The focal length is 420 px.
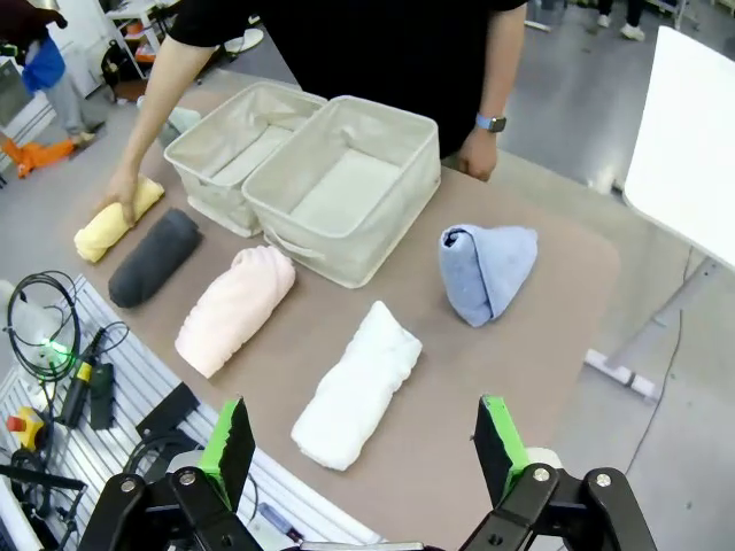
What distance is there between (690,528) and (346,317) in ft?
5.232

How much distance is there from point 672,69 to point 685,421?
130.2 centimetres

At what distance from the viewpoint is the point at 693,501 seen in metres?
1.094

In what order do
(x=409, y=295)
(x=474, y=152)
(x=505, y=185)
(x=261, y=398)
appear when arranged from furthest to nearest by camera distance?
(x=505, y=185), (x=474, y=152), (x=409, y=295), (x=261, y=398)

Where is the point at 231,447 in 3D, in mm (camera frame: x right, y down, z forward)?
(-41, 49, 116)

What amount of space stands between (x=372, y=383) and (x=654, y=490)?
1393mm

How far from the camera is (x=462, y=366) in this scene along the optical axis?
583mm

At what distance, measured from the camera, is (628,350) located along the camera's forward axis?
123.5cm

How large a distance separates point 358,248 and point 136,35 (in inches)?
124.68

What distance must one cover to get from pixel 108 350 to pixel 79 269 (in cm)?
20.1

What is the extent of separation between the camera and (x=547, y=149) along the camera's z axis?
2012mm

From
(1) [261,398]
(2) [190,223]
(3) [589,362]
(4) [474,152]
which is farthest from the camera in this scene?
(3) [589,362]

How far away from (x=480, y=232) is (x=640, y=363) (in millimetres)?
1372

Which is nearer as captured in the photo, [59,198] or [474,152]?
[474,152]

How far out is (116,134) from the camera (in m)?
2.547

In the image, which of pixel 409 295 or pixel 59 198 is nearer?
pixel 409 295

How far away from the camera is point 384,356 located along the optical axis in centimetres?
53.5

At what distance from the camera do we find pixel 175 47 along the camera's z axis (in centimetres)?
63.7

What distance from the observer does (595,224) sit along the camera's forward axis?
5.743ft

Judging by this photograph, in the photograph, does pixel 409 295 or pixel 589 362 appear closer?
pixel 409 295

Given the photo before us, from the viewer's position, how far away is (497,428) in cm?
11.6

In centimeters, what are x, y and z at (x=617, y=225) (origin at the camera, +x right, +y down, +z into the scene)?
(118.9, -28.2, 173.9)

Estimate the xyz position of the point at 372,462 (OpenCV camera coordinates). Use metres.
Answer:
(0.006, 0.240, 0.532)
